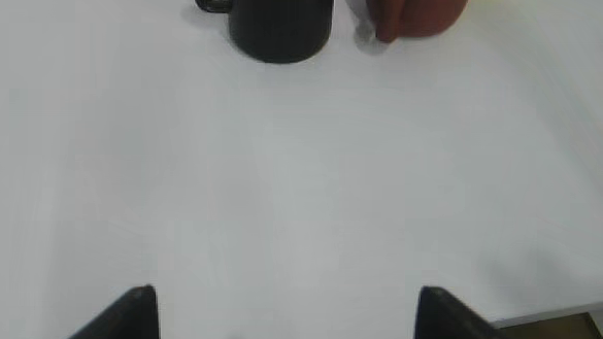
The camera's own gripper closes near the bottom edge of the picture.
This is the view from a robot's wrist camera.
To get the tool pointing straight at the black cup at (278, 7), which way do I go and by how much in cm? 0.0 to the left and 6.4 up
Would the hand remain short of the black cup at (278, 7) following a 59 centimetres forward move along its axis? no
